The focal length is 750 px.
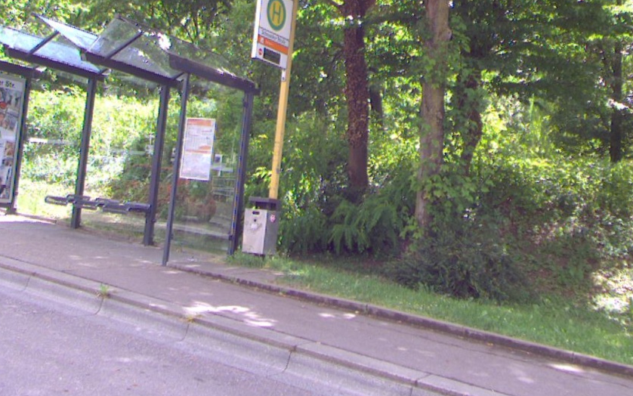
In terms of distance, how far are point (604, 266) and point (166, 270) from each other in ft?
22.5

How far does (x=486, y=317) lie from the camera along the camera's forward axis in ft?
25.2

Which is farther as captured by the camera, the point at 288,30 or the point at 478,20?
the point at 478,20

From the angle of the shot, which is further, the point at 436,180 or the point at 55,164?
the point at 55,164

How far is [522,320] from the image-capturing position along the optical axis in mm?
7973

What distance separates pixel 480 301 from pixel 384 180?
553 centimetres

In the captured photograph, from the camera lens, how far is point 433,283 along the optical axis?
9539mm

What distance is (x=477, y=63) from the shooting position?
10436mm

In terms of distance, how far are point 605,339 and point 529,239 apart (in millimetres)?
5044

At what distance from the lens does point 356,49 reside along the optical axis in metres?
13.4

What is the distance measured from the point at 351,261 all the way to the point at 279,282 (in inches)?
146

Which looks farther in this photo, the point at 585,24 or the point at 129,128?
the point at 129,128

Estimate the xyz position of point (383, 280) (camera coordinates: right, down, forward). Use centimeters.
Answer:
(91, 109, 1033)

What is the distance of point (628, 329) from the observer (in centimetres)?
895

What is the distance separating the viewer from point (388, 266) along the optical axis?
9976 mm

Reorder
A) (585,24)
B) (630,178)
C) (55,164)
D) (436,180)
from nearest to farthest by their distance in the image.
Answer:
(436,180)
(585,24)
(630,178)
(55,164)

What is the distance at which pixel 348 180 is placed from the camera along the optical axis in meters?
15.4

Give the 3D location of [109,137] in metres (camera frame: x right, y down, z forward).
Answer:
(-5.28, -1.49, 18.83)

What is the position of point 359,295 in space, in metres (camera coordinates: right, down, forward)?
(0.47, 1.00, 8.10)

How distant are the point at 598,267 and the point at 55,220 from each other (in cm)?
853

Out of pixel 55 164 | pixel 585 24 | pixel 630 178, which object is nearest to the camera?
pixel 585 24

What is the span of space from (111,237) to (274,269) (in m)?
3.21

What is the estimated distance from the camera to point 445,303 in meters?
8.33
